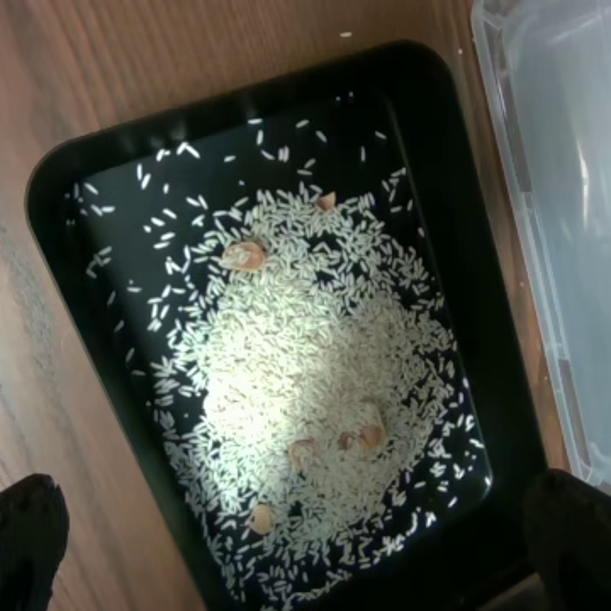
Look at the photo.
My fingers need to get to the rice-strewn black tray located at (x=382, y=92). Left or right, up or down, forward or back, by how much each? Round it. Reply in plain English.
Answer:
5cm right, 5cm up and 22cm forward from the fingertips.
